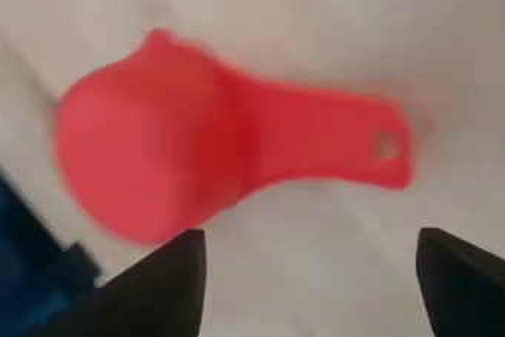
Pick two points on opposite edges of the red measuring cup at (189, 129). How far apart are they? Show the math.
Actual span ≈ 11.3 cm
Edges: (57, 159), (353, 92)
Span in pixels = sqrt((353 - 57)^2 + (159 - 92)^2) = 303 px
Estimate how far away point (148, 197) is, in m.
0.17
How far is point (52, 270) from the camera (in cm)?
30.5
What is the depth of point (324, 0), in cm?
15.1
